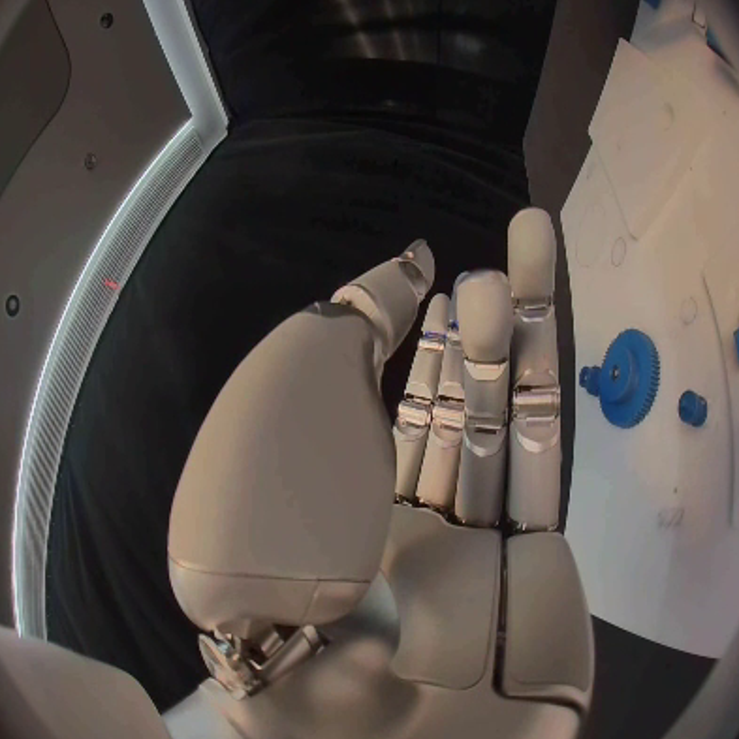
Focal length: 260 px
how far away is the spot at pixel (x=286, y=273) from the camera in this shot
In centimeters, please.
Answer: 78.3 cm.
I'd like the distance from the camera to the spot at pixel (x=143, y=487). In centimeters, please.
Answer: 64.6 cm.
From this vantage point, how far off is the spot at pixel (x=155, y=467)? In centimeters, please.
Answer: 66.5 cm.
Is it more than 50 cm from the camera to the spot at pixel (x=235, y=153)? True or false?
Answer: True.
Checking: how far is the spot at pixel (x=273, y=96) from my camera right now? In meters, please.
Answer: 0.991 m.
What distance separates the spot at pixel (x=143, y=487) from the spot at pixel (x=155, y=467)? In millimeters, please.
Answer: 85 mm.
